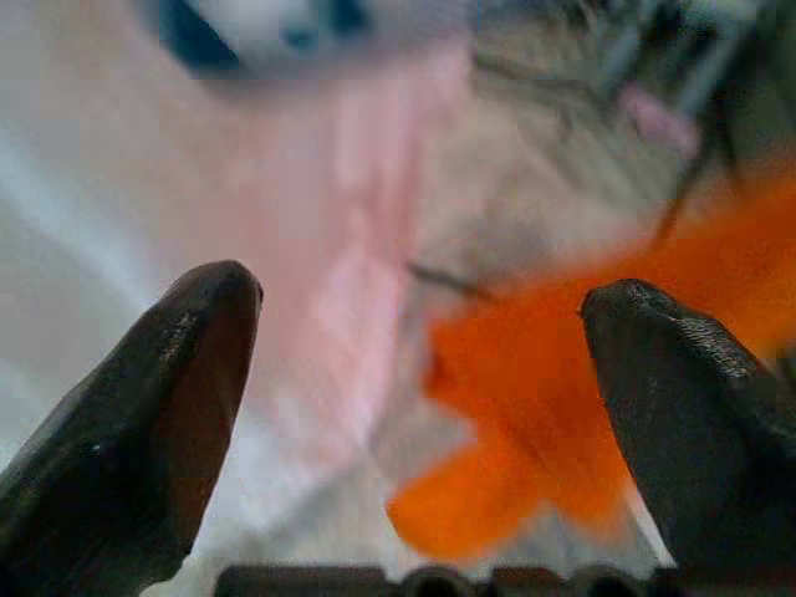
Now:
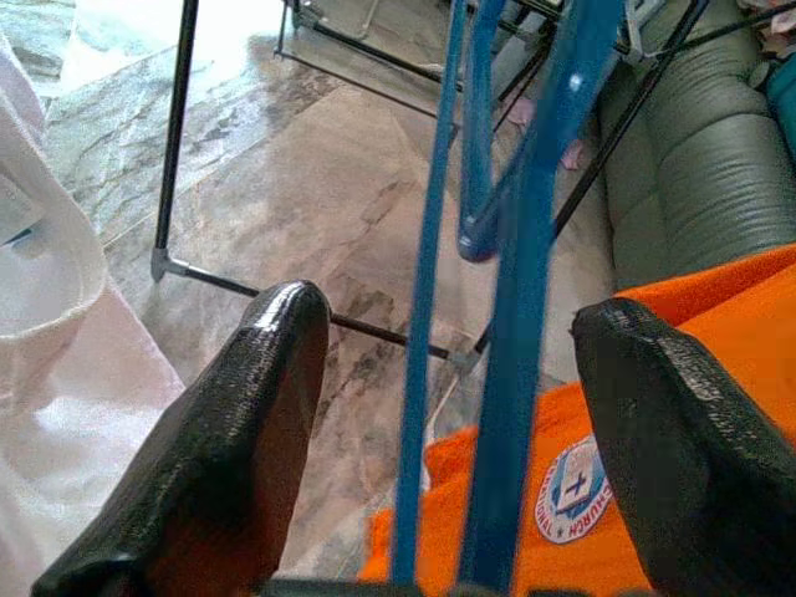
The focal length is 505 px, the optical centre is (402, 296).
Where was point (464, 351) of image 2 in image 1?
hidden
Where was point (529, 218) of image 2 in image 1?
moved
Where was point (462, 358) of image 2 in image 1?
hidden
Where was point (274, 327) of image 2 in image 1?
on the gripper
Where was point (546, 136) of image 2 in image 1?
moved
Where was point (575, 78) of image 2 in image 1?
moved
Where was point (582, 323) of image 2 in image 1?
on the gripper
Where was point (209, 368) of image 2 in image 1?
on the gripper
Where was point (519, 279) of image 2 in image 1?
moved
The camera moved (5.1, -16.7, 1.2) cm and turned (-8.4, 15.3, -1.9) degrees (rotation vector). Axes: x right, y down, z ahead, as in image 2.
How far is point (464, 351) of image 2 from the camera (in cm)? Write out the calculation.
Same point in image 1: hidden, so can't triangulate
Depth by eye ≈ 95.2 cm
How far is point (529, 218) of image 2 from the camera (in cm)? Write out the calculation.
Same point in image 1: it moved, so can't triangulate
Depth by eye ≈ 8.2 cm
